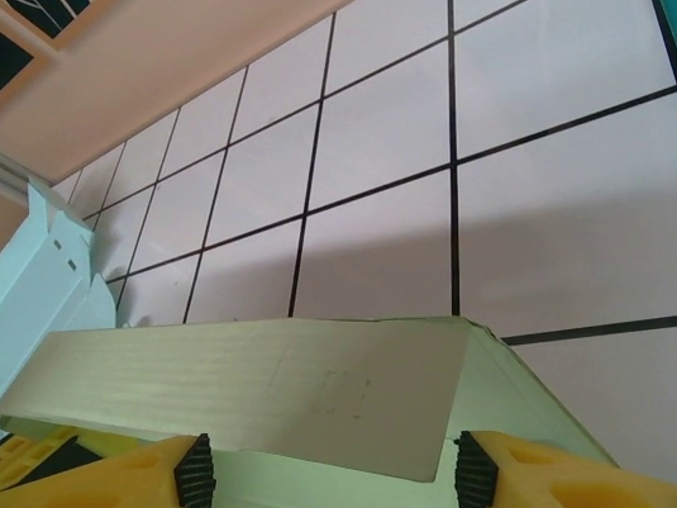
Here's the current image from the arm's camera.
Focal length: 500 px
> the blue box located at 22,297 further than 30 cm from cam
yes
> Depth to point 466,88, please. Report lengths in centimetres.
approx. 28.3 cm
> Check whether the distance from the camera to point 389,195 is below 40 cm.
yes
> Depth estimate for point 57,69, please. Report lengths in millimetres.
approx. 546 mm
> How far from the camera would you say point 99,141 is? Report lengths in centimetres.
approx. 63.7 cm
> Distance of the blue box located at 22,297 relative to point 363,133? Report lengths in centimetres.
approx. 43.7 cm
